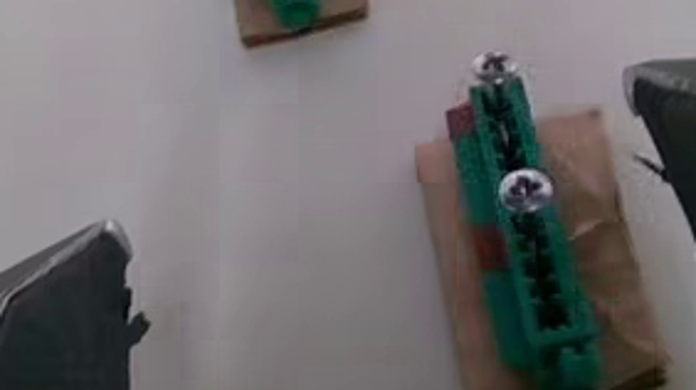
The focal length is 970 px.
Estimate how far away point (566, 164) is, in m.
0.148
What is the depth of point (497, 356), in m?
0.128
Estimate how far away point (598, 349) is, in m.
0.126
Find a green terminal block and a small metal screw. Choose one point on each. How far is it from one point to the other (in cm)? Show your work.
Green terminal block: at (541, 317), depth: about 12.4 cm
Small metal screw: at (526, 191), depth: about 13.2 cm
Gap across the image: about 1.6 cm
Depth gap = 13.2 - 12.4 = 0.8 cm
Total distance = sqrt(gap across the image^2 + depth gap^2) = sqrt(1.6^2 + 0.8^2) = 1.8 cm
